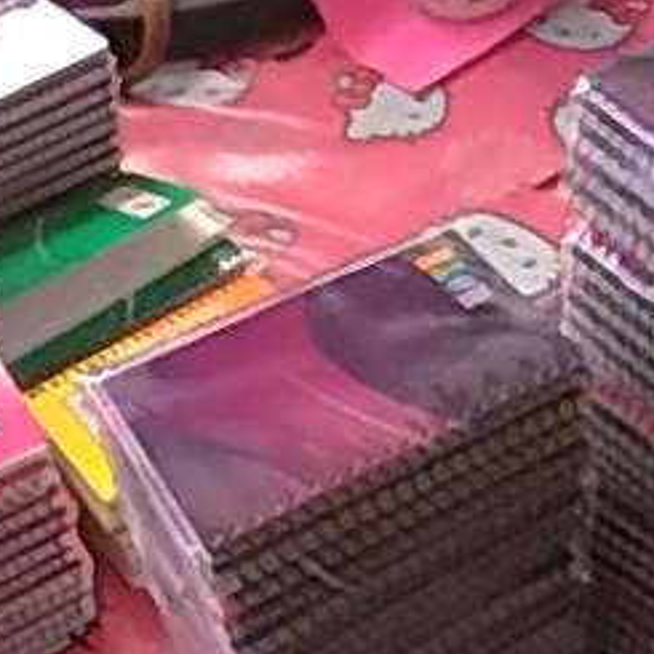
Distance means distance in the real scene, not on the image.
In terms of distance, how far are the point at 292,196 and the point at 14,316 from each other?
21.4 centimetres

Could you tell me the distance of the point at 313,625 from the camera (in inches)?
18.37

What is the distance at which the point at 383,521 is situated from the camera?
17.98 inches

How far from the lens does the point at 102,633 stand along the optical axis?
68.1 centimetres

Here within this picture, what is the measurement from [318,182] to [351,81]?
100mm

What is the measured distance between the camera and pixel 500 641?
21.74 inches

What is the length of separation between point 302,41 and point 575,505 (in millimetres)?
553

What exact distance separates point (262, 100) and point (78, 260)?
253 millimetres

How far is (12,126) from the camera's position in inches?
31.25

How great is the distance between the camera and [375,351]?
71.0 centimetres

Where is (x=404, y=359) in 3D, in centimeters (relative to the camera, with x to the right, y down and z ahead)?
(3.6, 1.5, 70.5)

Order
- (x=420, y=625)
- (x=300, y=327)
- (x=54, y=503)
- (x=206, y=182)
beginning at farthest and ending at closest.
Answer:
(x=206, y=182), (x=300, y=327), (x=54, y=503), (x=420, y=625)

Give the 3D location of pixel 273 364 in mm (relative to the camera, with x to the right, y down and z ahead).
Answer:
(-25, 17, 715)

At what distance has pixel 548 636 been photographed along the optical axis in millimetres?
576

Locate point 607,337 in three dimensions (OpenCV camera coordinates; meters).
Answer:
(0.098, 0.004, 0.535)

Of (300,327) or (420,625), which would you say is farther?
(300,327)

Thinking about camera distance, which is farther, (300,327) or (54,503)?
(300,327)

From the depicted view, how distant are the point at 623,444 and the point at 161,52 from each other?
0.53 meters

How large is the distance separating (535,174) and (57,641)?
386 mm

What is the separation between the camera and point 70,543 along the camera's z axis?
2.135 feet

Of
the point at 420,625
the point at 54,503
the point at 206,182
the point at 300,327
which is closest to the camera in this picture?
the point at 420,625

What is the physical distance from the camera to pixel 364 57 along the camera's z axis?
3.340ft

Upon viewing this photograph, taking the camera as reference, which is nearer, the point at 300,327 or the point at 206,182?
the point at 300,327
